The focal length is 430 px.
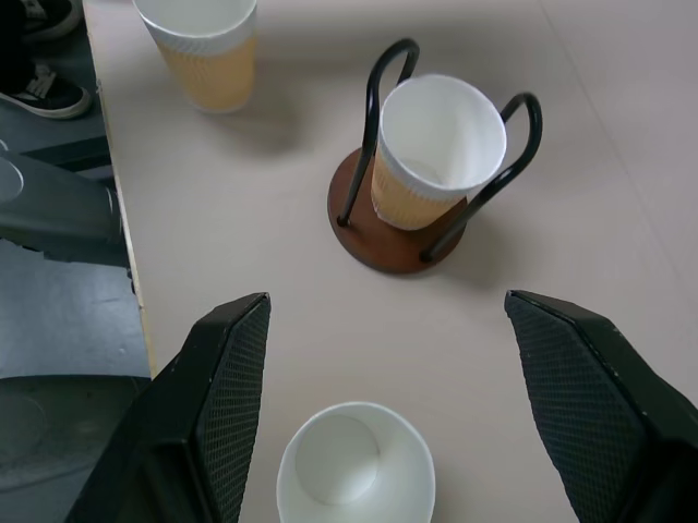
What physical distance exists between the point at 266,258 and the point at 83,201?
0.283 meters

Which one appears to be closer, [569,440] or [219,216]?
[569,440]

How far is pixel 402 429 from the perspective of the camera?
24.7 centimetres

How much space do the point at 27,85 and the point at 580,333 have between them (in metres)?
1.348

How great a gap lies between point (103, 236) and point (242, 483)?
484 millimetres

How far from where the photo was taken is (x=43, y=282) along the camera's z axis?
100.2 cm

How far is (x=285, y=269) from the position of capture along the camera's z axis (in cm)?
30.3

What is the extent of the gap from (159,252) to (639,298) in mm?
360

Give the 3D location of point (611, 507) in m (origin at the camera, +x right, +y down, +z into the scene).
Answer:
(0.041, 0.038, 0.066)

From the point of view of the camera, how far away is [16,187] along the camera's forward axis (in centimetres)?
39.8

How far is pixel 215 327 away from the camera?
77 mm

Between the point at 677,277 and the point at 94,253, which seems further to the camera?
the point at 94,253

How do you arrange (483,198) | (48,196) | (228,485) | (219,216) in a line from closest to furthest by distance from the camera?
(228,485) → (483,198) → (219,216) → (48,196)

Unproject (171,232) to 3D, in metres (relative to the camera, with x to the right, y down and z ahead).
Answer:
(-0.120, -0.020, 0.299)

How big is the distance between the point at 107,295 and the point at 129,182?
82.9cm

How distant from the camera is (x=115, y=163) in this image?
307 millimetres

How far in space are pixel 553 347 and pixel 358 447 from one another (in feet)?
0.701

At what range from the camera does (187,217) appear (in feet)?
0.995

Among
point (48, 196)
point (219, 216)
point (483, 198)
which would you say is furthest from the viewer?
point (48, 196)

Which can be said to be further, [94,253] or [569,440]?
[94,253]

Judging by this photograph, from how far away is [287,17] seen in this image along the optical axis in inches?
14.22

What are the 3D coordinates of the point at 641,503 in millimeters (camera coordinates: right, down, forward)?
(43, 35, 62)

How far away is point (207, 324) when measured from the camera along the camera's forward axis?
78mm
